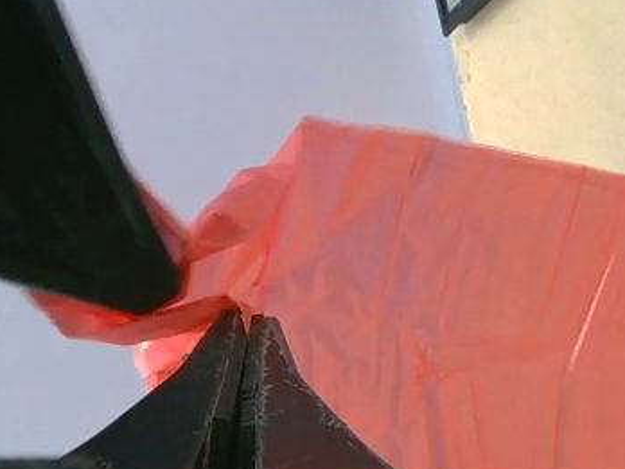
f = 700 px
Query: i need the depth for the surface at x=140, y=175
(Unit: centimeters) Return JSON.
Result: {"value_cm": 57.9}
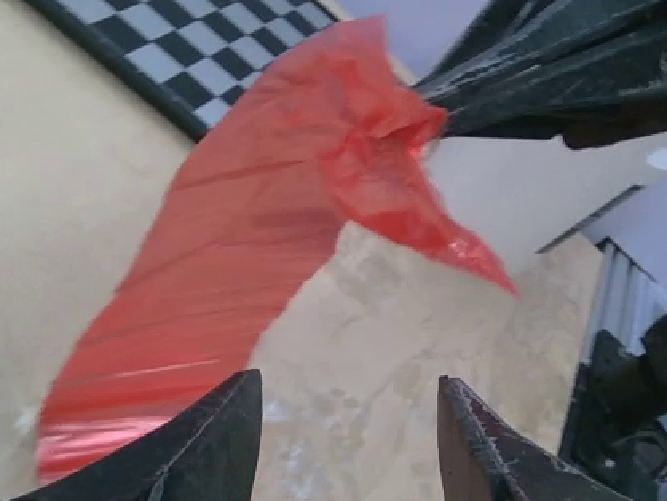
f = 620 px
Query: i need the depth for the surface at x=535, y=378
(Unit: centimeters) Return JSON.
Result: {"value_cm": 60.3}
